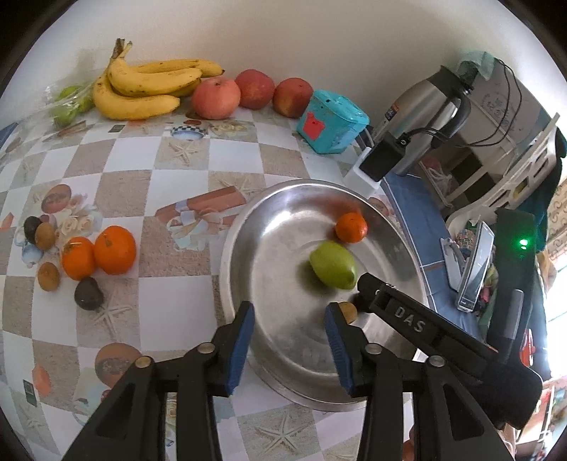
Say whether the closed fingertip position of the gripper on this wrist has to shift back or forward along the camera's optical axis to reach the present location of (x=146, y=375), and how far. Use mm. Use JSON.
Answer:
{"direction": "back", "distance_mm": 78}

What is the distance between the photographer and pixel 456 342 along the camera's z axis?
0.07 m

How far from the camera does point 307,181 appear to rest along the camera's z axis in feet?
0.74

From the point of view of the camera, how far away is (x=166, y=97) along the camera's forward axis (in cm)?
21.7

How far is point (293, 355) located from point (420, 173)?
0.55 meters

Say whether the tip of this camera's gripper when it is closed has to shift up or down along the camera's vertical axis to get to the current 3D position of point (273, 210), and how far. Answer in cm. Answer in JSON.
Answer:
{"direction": "up", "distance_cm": 7.3}

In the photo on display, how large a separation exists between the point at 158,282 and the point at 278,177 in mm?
180

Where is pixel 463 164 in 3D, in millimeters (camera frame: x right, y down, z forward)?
(691, -336, 596)

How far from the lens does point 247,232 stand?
0.18 m

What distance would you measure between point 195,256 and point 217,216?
4.7cm

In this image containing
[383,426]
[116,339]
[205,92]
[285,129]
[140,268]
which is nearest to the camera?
[383,426]

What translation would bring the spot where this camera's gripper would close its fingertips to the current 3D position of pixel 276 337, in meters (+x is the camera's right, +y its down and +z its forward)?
(-0.009, 0.040, 0.045)

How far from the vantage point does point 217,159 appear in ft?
0.77

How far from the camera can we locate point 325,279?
0.649 feet

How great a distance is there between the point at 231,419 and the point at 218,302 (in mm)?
101

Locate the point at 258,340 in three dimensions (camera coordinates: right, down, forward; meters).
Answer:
(-0.022, 0.071, 0.159)

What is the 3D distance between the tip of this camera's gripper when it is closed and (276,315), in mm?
59

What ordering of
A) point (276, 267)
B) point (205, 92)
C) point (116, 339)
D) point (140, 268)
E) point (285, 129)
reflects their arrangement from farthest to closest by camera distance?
point (285, 129)
point (205, 92)
point (276, 267)
point (140, 268)
point (116, 339)

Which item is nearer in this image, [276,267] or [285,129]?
[276,267]

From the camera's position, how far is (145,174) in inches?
7.53

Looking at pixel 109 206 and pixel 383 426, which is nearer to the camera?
pixel 383 426

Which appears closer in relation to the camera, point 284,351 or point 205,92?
point 284,351

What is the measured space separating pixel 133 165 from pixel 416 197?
1.623ft

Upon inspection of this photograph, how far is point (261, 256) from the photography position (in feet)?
0.67

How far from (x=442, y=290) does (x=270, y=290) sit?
0.30 meters

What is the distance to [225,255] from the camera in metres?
0.16

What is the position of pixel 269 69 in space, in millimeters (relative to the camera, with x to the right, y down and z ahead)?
(-35, -350, 315)
